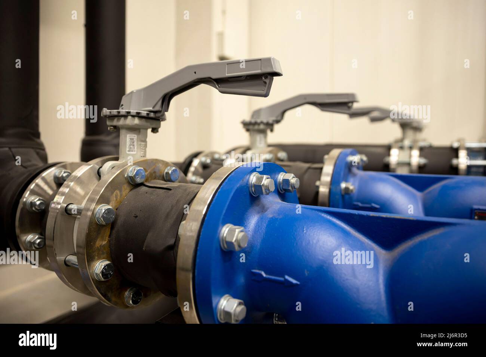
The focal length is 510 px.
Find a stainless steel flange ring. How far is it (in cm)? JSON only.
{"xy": [192, 241], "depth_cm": 54.4}
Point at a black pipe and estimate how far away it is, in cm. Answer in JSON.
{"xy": [150, 233], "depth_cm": 62.3}
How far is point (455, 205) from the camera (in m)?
0.864
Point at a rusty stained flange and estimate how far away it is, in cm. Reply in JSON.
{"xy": [100, 233], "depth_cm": 66.1}
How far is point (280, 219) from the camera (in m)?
0.606
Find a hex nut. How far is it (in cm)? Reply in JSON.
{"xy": [231, 310], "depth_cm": 54.4}
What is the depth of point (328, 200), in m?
0.912
